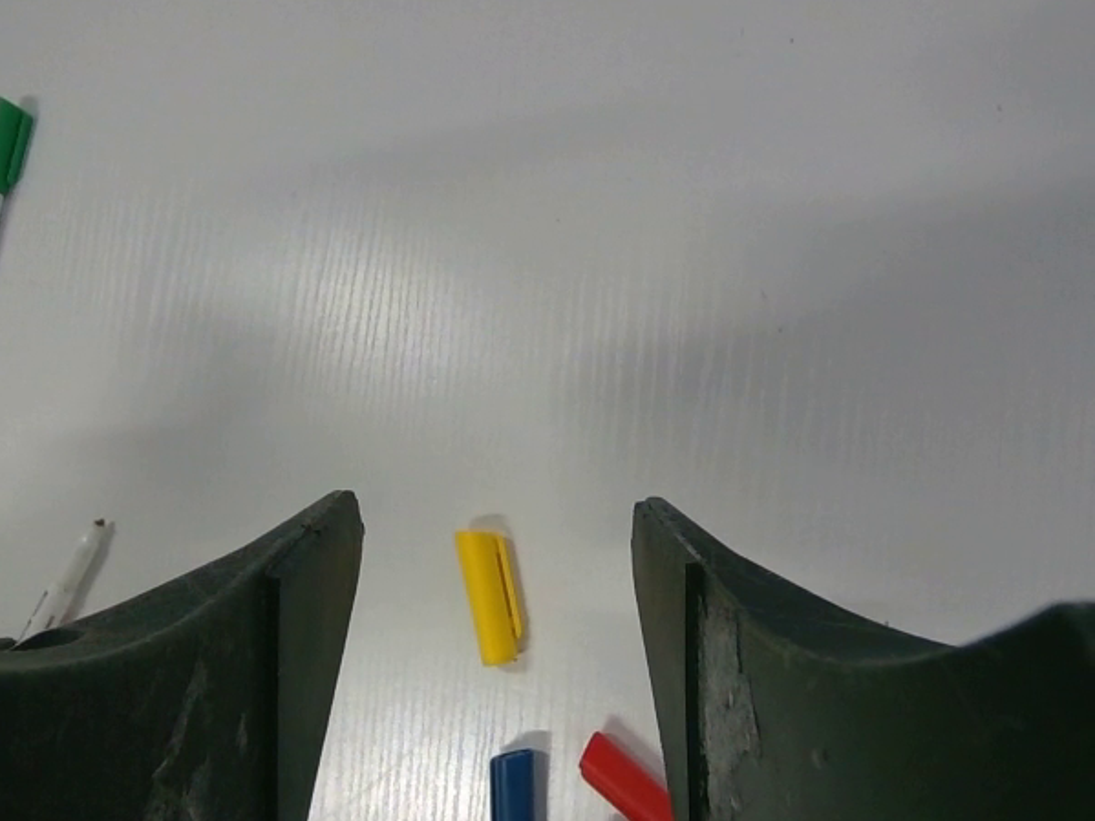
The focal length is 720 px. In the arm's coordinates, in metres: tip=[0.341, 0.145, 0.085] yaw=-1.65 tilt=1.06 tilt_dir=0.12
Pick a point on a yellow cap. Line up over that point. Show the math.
Yellow cap: pixel (483, 554)
Going straight down, the gripper lands at: (595, 509)
Error right in the image ≈ -0.034 m
Error up in the image ≈ -0.014 m
Image right, in the arm's axes = (cos(yaw), sin(yaw)) = (cos(-1.65), sin(-1.65)) = (-0.079, -0.997)
Image up, in the arm's axes = (-sin(yaw), cos(yaw)) = (0.997, -0.079)
Move = error right * image right + error up * image up = -0.034 * (-0.079, -0.997) + (-0.014) * (0.997, -0.079) = (-0.011, 0.035) m
Goal = tip + move = (0.341, 0.145) + (-0.011, 0.035) = (0.330, 0.180) m
Length of the move = sqrt((-0.011)^2 + 0.035^2) = 0.037 m
Lined up before moving (within 0.02 m)? 0.037 >= 0.02, so no
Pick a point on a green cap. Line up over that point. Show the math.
Green cap: pixel (8, 134)
Going straight down, the gripper lands at: (595, 509)
Error right in the image ≈ -0.258 m
Error up in the image ≈ 0.164 m
Image right, in the arm's axes = (cos(yaw), sin(yaw)) = (cos(-1.65), sin(-1.65)) = (-0.079, -0.997)
Image up, in the arm's axes = (-sin(yaw), cos(yaw)) = (0.997, -0.079)
Move = error right * image right + error up * image up = -0.258 * (-0.079, -0.997) + 0.164 * (0.997, -0.079) = (0.184, 0.244) m
Goal = tip + move = (0.341, 0.145) + (0.184, 0.244) = (0.525, 0.389) m
Length of the move = sqrt(0.184^2 + 0.244^2) = 0.306 m
Lined up before moving (within 0.02 m)? 0.306 >= 0.02, so no
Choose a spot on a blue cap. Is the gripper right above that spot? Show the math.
Blue cap: pixel (512, 768)
Going straight down, the gripper lands at: (595, 509)
Error right in the image ≈ -0.024 m
Error up in the image ≈ -0.076 m
Image right, in the arm's axes = (cos(yaw), sin(yaw)) = (cos(-1.65), sin(-1.65)) = (-0.079, -0.997)
Image up, in the arm's axes = (-sin(yaw), cos(yaw)) = (0.997, -0.079)
Move = error right * image right + error up * image up = -0.024 * (-0.079, -0.997) + (-0.076) * (0.997, -0.079) = (-0.074, 0.030) m
Goal = tip + move = (0.341, 0.145) + (-0.074, 0.030) = (0.267, 0.175) m
Length of the move = sqrt((-0.074)^2 + 0.030^2) = 0.080 m
Lined up (within 0.02 m)? 0.080 >= 0.02, so no
